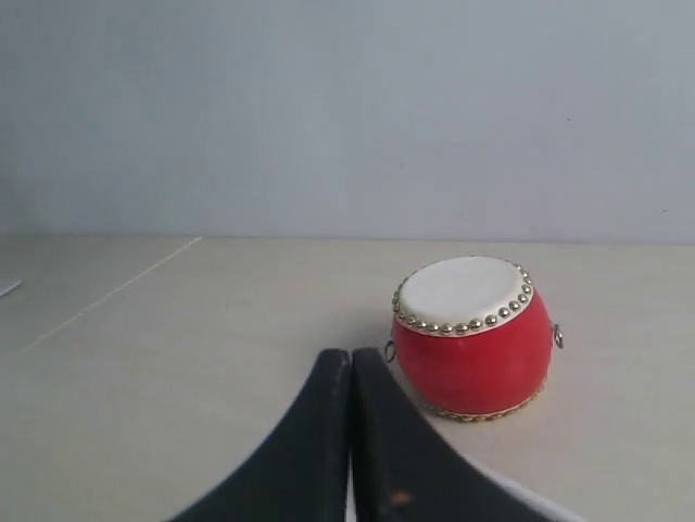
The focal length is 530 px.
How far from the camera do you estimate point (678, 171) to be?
0.590m

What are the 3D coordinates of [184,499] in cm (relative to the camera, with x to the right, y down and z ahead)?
(-14.3, 23.0, 47.8)

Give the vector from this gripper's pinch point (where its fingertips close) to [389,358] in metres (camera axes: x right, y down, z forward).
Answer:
(0.046, 0.095, 0.460)

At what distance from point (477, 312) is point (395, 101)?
1.288 feet

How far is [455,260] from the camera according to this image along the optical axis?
0.521m

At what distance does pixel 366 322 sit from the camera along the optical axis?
66.3cm

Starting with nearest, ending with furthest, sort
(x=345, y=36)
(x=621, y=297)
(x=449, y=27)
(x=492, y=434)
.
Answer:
(x=492, y=434)
(x=621, y=297)
(x=449, y=27)
(x=345, y=36)

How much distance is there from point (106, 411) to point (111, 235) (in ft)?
2.590

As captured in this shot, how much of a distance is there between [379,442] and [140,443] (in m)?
0.565

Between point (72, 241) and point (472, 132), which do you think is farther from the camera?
point (72, 241)

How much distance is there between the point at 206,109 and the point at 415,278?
595 mm

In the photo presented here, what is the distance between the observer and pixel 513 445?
433 millimetres

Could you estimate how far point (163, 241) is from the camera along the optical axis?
3.847 feet

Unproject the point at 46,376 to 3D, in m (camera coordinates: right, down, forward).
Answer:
(-0.418, 0.191, 0.754)

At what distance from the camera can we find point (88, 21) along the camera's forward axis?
0.986 m

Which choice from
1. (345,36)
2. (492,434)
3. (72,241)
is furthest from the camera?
(72,241)

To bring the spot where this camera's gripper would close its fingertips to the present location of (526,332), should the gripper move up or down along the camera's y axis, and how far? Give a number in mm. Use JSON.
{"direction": "down", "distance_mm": 41}

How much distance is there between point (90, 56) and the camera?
3.398ft

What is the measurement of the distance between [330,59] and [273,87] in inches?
4.89

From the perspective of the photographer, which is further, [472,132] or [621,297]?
[472,132]

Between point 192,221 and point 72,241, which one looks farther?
point 72,241

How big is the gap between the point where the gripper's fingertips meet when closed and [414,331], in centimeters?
34.5

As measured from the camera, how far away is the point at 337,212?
909 mm

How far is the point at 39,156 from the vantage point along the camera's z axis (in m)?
1.349

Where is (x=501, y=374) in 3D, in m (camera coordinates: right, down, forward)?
(0.126, 0.109, 0.437)

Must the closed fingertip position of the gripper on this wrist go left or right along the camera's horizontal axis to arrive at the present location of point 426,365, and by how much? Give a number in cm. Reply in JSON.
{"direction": "right", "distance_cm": 6.7}

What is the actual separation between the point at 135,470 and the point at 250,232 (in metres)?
0.590
